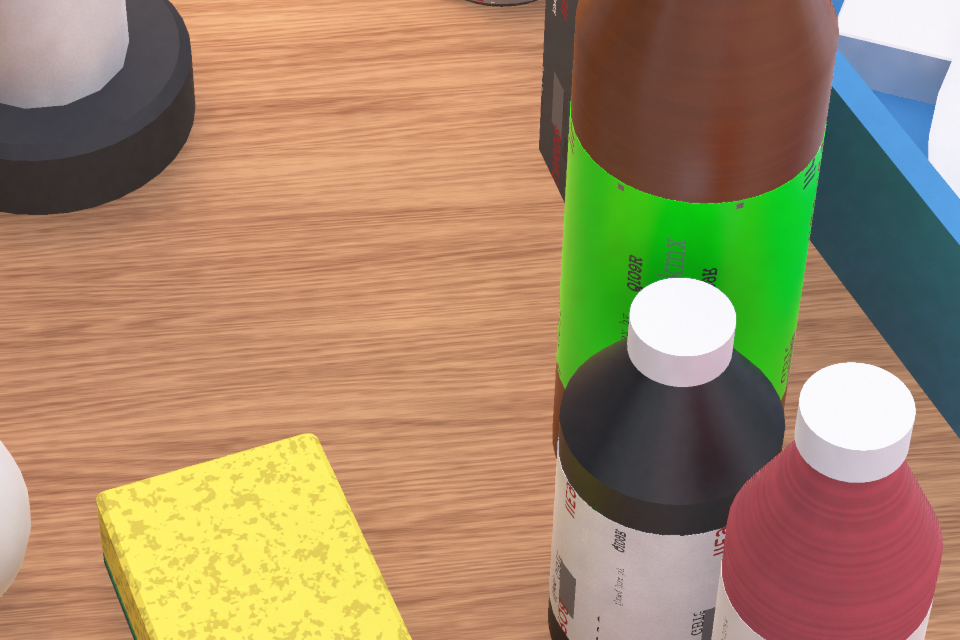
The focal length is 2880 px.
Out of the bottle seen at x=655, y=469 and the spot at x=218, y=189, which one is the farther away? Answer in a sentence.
The more distant is the spot at x=218, y=189.
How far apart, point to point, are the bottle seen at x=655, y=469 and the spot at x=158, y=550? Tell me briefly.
Approximately 16.7 centimeters.
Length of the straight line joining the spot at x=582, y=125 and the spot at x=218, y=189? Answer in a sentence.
The distance is about 23.8 centimeters.
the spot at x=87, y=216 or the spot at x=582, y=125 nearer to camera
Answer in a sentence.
Pretty sure it's the spot at x=582, y=125.
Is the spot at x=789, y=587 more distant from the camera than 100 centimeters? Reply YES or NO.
NO
